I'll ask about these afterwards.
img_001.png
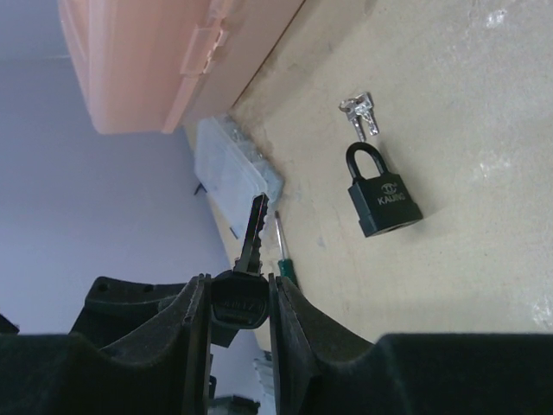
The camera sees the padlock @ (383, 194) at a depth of thirty-four centimetres.
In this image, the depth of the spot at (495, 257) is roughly thirty-one centimetres.
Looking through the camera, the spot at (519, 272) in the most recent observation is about twenty-nine centimetres away.
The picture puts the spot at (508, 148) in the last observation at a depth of twenty-eight centimetres.
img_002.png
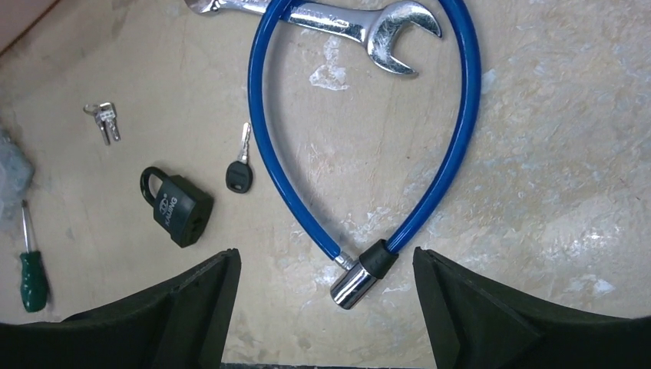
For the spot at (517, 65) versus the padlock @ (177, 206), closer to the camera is the spot at (517, 65).
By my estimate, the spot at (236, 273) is fourteen centimetres from the camera.
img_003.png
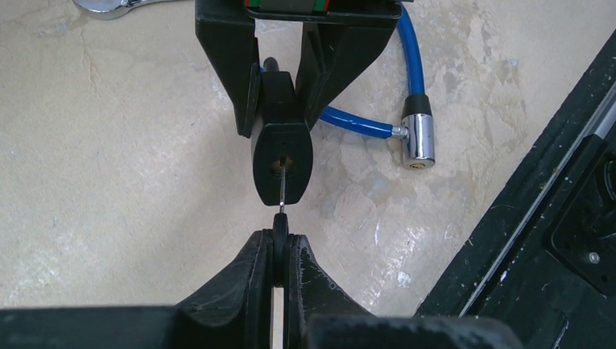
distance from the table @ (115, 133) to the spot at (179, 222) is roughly eight centimetres
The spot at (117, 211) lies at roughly twenty-four centimetres from the camera.
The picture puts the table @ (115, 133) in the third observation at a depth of twenty-six centimetres.
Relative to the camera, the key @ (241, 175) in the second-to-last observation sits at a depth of thirty centimetres.
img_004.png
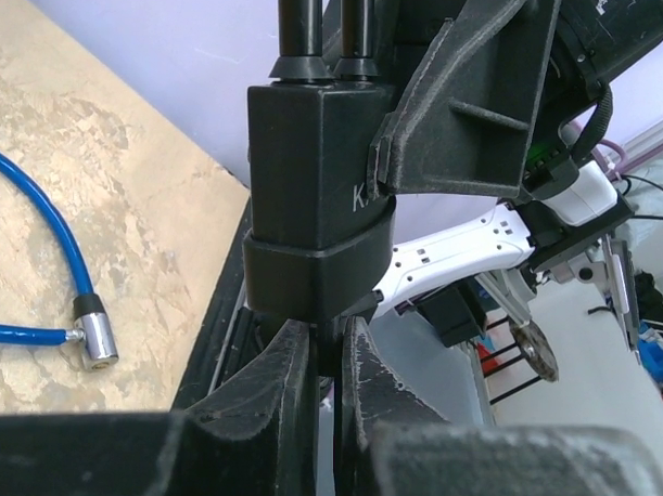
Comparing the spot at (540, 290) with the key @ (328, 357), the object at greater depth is the spot at (540, 290).
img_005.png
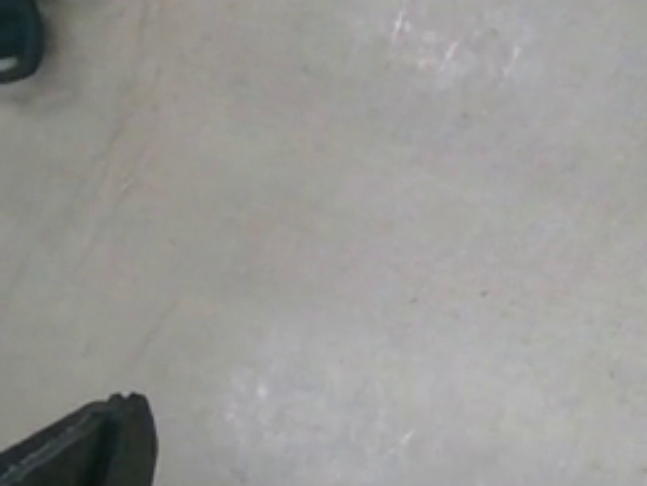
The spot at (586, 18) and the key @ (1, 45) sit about seventeen centimetres from each other.
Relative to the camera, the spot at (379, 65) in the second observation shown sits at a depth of twenty-three centimetres.
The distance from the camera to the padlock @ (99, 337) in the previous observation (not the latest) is thirty-seven centimetres.
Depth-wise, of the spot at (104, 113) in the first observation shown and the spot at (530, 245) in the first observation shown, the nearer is the spot at (530, 245) in the first observation shown.
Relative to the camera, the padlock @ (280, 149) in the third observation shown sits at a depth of seventeen centimetres.
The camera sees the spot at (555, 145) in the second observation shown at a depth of twenty-one centimetres.
